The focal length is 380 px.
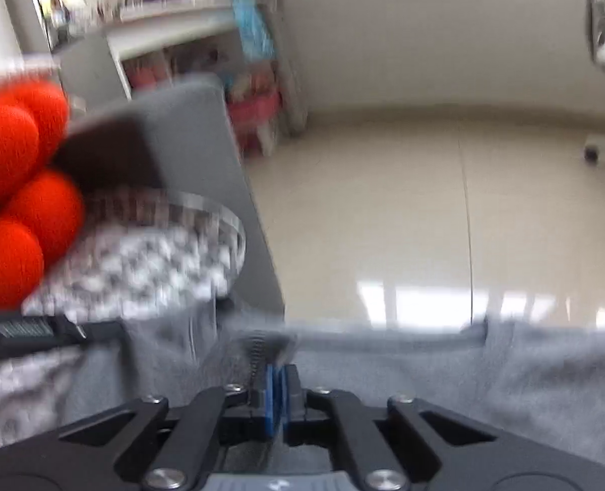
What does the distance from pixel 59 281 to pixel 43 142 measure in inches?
7.09

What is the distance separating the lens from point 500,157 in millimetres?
1274

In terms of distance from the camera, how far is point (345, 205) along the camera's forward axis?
1202 mm

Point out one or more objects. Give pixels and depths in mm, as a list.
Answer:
- zipper [257, 350]: 212 mm

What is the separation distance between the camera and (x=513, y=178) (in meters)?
1.133

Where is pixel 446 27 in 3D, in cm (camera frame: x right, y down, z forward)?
(67.3, -101.5, 142.0)

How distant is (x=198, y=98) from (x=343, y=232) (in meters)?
0.681

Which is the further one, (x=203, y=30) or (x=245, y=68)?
(x=245, y=68)

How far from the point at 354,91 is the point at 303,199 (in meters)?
0.799

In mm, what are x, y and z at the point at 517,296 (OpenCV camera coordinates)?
(485, 103, 737)

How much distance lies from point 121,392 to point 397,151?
1.456m

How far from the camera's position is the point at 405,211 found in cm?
109.8

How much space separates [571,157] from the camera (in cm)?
118.3

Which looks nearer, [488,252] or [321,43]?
[488,252]

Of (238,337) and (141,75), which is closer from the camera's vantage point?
(238,337)

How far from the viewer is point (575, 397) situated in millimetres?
135

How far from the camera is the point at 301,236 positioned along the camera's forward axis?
1.111 metres

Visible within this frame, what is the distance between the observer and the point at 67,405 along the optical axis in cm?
18.3
